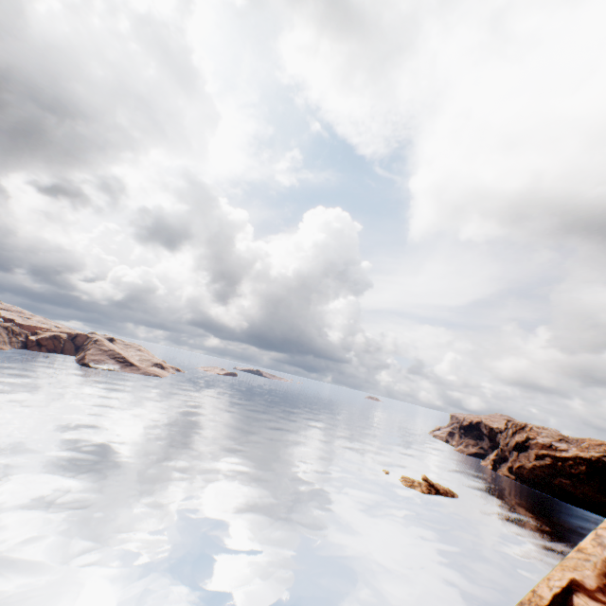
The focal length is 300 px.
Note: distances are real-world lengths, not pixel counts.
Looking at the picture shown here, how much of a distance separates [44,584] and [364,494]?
130 feet

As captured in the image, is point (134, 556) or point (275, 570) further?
point (275, 570)

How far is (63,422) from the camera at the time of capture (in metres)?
48.1

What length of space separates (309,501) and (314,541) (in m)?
9.10

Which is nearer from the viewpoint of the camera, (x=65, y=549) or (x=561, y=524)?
(x=65, y=549)

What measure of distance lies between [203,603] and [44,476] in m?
23.1

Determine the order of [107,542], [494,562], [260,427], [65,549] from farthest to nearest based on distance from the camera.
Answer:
[260,427] > [494,562] > [107,542] > [65,549]

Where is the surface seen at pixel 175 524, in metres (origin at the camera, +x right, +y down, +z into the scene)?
(-12.03, 20.89, 28.62)

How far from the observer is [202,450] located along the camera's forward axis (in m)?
49.9

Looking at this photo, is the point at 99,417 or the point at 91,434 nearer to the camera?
the point at 91,434

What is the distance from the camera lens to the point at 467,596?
2788cm

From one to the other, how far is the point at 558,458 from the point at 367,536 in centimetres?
6474

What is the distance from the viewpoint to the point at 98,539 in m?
24.4

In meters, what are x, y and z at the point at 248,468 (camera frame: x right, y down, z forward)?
(-8.42, 25.54, 46.84)

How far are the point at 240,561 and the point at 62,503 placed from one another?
17.3 m

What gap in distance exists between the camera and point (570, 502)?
6906 centimetres

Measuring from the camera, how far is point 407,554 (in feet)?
107

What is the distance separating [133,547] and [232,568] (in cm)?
815

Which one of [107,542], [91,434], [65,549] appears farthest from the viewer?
[91,434]

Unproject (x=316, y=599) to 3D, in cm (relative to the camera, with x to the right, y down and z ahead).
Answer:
(105, 2281, 2328)

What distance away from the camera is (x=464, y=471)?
259 feet

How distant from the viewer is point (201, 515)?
31.0m

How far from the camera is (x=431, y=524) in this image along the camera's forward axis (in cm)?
4175
